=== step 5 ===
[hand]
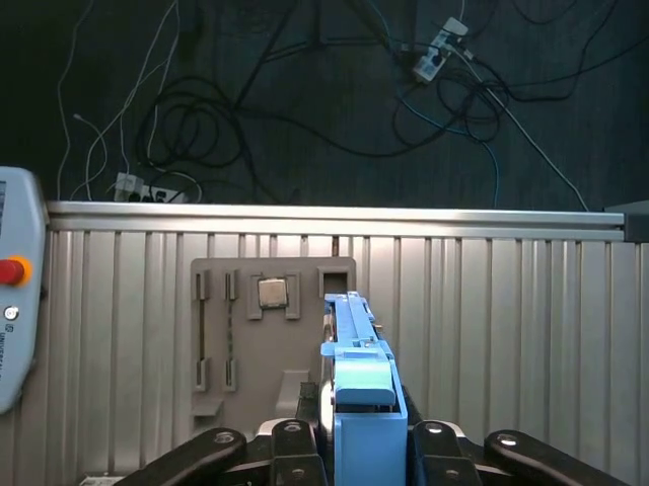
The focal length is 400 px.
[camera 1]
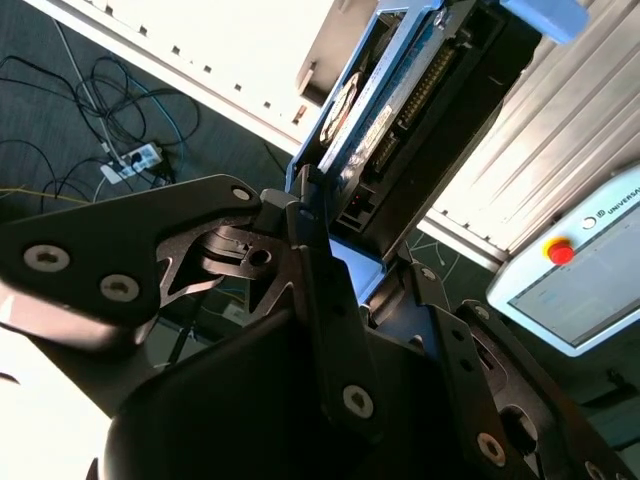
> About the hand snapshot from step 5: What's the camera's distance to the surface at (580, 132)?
1.38 m
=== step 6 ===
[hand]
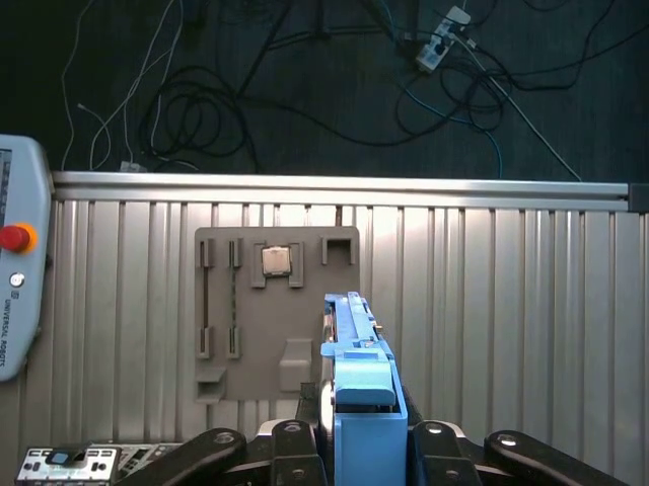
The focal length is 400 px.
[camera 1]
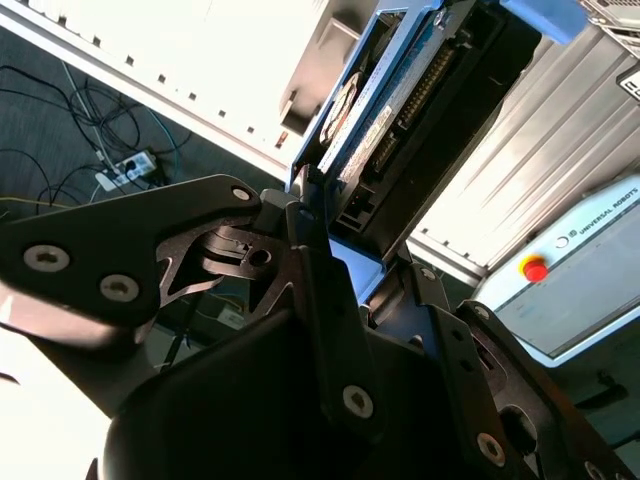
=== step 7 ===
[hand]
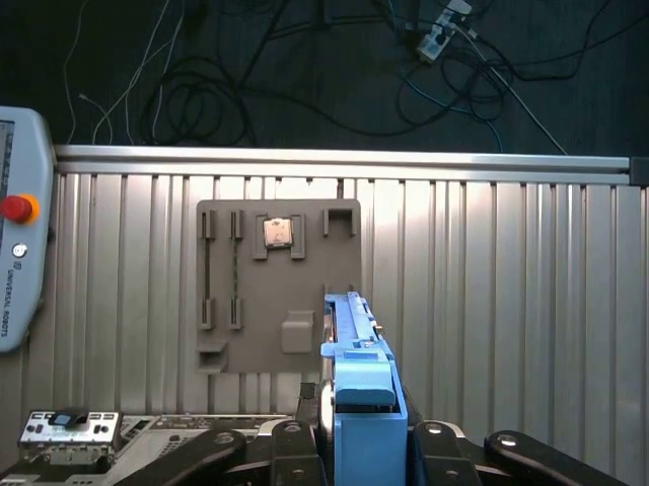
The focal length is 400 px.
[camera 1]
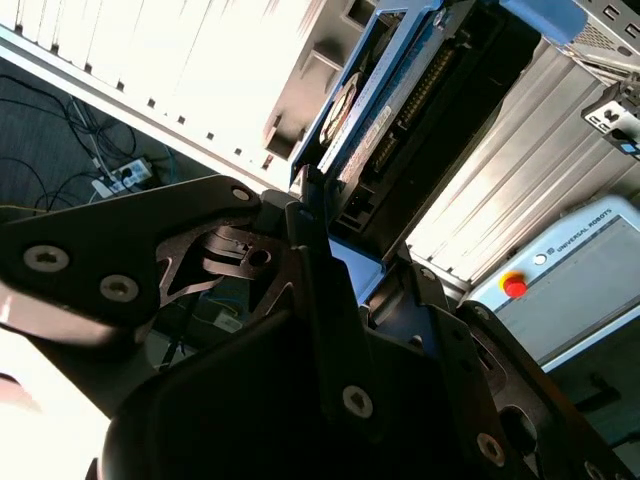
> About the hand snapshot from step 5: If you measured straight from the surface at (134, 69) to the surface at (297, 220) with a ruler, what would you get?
1.18 m
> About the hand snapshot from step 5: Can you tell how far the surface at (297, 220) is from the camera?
0.52 m
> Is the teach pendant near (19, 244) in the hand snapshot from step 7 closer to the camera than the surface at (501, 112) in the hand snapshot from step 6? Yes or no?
yes
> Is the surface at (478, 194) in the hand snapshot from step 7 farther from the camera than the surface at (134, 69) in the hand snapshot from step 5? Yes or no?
no
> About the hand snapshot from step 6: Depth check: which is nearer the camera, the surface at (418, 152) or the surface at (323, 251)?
the surface at (323, 251)
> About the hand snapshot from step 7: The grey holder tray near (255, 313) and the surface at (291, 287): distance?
0.06 m
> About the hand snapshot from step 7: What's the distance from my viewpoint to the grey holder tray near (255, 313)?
0.50 m
